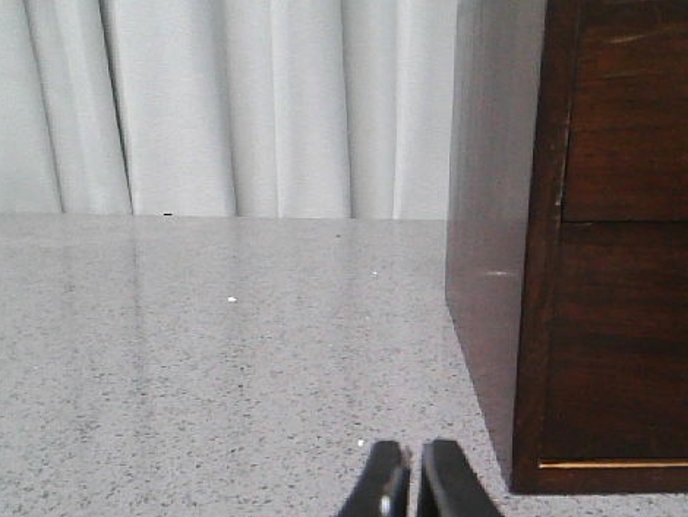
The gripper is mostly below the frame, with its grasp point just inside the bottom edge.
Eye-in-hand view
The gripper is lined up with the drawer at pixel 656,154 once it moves 8.9 cm right and 2.5 cm up.
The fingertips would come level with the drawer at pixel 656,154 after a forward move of 16.2 cm.
